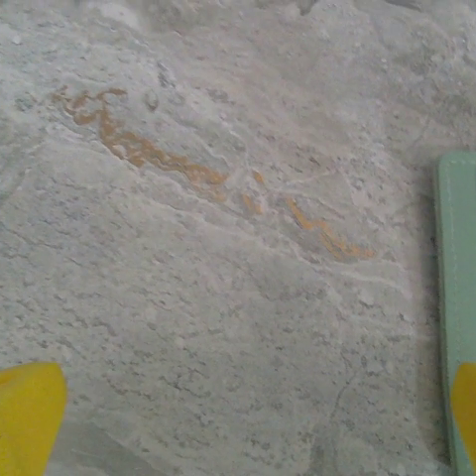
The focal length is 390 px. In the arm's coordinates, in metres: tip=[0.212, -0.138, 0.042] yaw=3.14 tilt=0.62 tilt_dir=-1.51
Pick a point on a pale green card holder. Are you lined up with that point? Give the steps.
Pale green card holder: pixel (460, 297)
Going straight down, the gripper lands at: (261, 365)
Gap right in the image: about 0.063 m
Gap up in the image: about 0.020 m
Image right, in the arm's axes = (cos(yaw), sin(yaw)) = (cos(3.14), sin(3.14)) = (-1.000, 0.002)
Image up, in the arm's axes = (-sin(yaw), cos(yaw)) = (-0.002, -1.000)
Move = gap right * image right + gap up * image up = 0.063 * (-1.000, 0.002) + 0.020 * (-0.002, -1.000) = (-0.063, -0.020) m
New position = tip + move = (0.212, -0.138) + (-0.063, -0.020) = (0.149, -0.158) m
Length of the move = sqrt((-0.063)^2 + (-0.020)^2) = 0.066 m
Lined up (within 0.02 m)? 0.066 >= 0.02, so no
